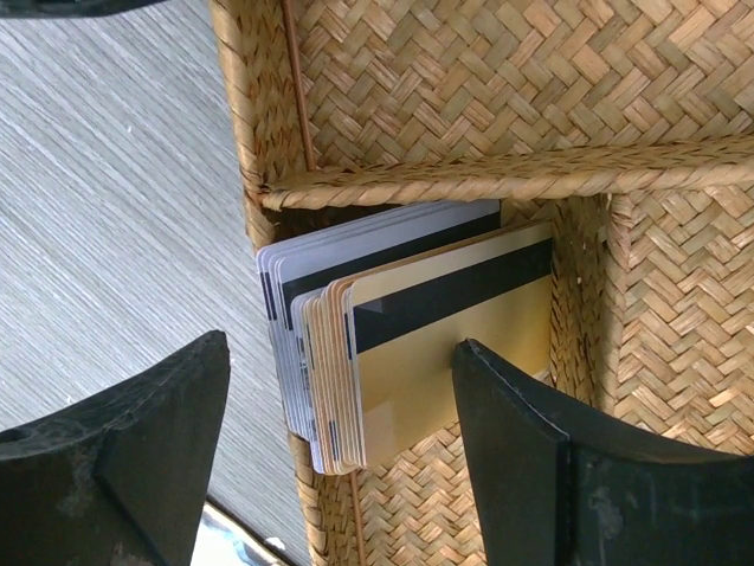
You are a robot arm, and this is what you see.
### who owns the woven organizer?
can't tell from the photo

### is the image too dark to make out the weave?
no, it's bright enough to see it

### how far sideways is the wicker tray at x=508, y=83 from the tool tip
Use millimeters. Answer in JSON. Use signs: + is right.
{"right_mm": 53}

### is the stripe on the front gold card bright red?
no, it's black

